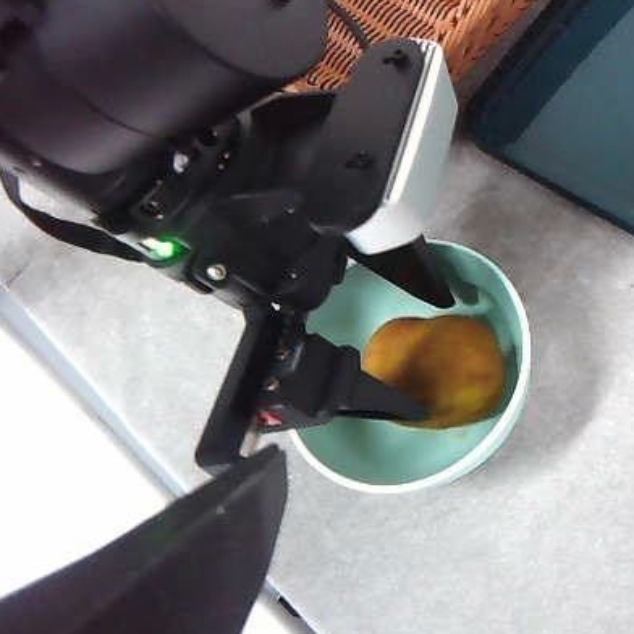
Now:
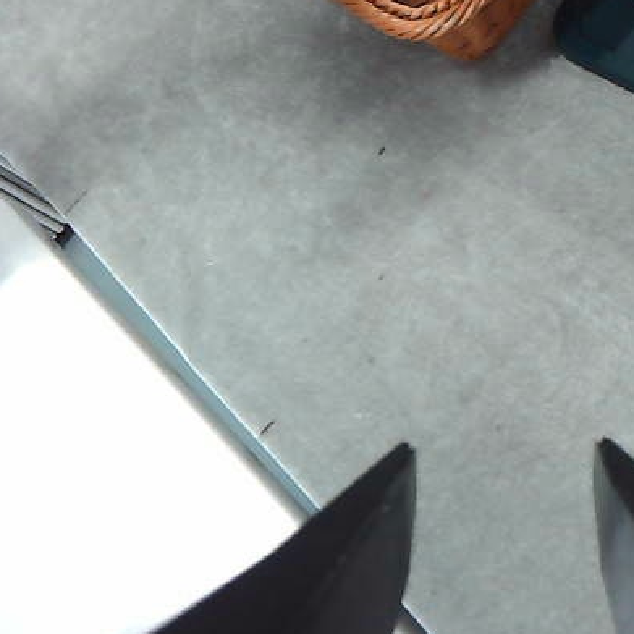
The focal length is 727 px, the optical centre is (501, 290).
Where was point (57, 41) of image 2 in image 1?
out of view
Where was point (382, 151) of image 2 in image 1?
hidden
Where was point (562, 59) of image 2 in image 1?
[471, 145]
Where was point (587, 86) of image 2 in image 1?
[493, 172]
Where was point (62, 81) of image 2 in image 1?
hidden
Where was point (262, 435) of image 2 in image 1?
hidden
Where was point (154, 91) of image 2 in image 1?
hidden
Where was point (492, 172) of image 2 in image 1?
hidden
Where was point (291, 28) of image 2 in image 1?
hidden
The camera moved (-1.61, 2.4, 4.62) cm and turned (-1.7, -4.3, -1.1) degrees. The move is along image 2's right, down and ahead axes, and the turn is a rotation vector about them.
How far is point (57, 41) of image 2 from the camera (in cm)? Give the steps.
In image 1: out of view, so can't triangulate
Depth ≈ 53.9 cm
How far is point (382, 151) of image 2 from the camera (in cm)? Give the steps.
In image 1: hidden, so can't triangulate
Depth ≈ 40.3 cm
